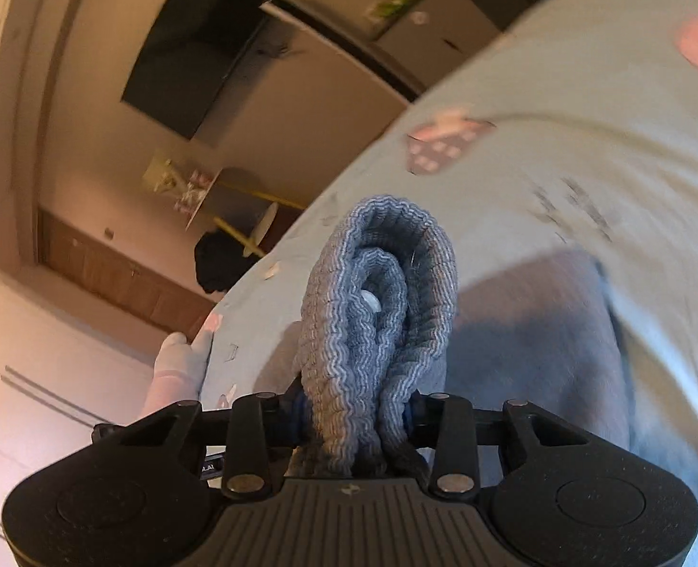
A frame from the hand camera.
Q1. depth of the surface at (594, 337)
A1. 6.4 inches

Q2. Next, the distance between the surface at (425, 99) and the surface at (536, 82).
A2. 8.6 inches

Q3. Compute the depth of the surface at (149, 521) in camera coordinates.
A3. 1.6 inches

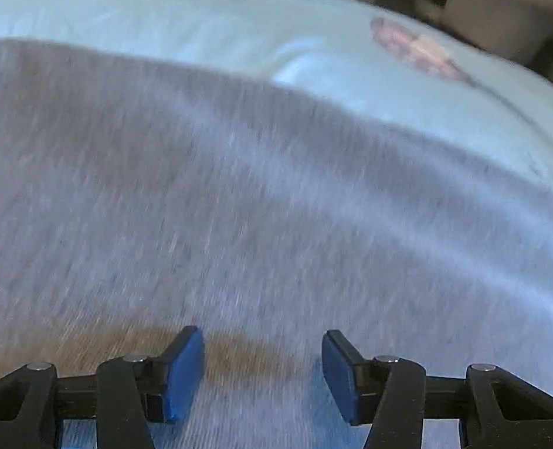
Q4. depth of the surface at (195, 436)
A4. 4.7 inches

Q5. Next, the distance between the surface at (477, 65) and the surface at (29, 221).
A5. 23.3 inches

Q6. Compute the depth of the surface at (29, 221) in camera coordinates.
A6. 6.3 inches

